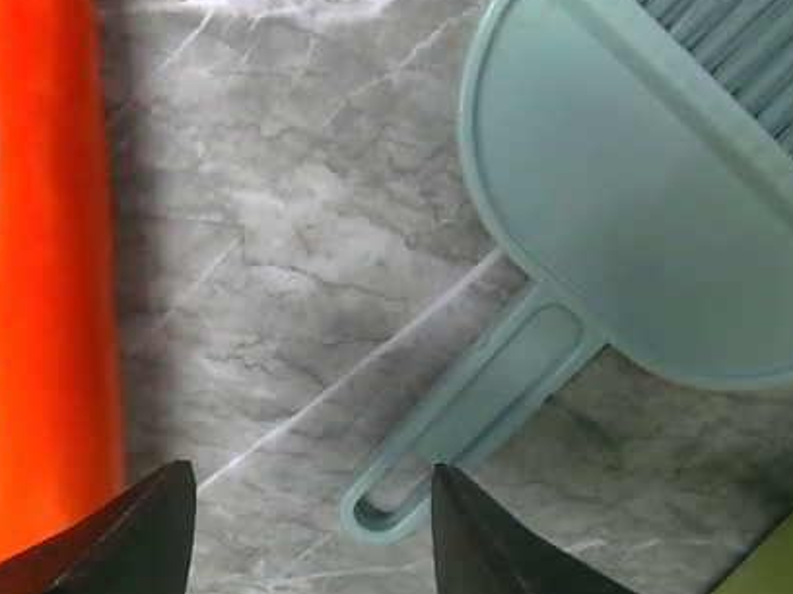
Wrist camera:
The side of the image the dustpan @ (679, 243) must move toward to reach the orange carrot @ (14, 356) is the left.
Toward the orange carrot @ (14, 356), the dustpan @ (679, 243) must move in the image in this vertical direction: down.
